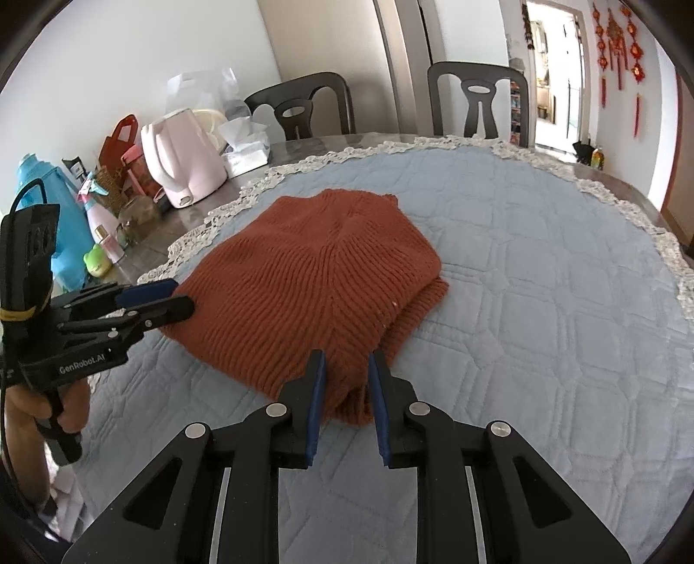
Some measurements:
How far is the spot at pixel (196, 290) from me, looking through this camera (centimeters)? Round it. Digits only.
18
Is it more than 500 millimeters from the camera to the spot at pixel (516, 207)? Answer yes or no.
no
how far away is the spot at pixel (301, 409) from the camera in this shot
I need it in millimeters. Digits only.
82
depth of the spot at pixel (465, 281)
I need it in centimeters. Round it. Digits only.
19
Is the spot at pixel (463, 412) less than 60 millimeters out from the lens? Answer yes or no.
no
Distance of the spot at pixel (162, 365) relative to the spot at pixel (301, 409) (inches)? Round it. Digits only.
7
